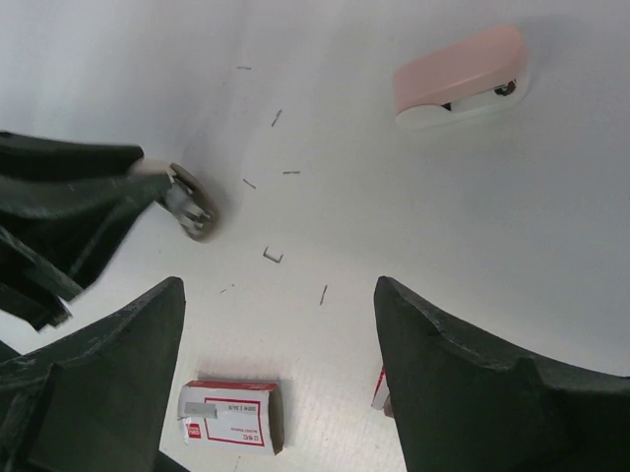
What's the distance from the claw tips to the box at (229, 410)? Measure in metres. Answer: About 0.141 metres straight-line.
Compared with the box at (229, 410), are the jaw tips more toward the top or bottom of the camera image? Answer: The jaw tips are closer to the top edge than the box at (229, 410).
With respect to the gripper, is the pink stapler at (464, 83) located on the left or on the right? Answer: Right, as far as I can tell.
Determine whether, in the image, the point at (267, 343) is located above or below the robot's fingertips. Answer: In the image, the point at (267, 343) is below the robot's fingertips.
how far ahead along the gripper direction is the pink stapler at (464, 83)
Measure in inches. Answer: About 3.8 inches along the axis.
